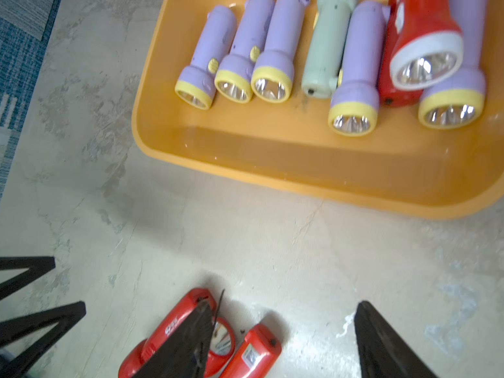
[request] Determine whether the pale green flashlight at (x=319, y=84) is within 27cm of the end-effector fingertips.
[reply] Yes
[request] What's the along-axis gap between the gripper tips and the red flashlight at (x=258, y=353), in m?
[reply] 0.062m
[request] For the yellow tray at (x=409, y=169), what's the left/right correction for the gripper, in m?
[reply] 0.123m to the right
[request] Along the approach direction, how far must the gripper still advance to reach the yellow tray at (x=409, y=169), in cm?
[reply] 14.2cm
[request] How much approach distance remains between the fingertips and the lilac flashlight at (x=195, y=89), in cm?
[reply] 23.2cm
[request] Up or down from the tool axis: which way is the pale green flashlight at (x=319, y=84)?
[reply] Up
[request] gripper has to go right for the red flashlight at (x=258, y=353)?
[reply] No
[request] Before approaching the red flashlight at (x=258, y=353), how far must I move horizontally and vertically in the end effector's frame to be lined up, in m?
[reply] 0.025m to the left; 0.137m down
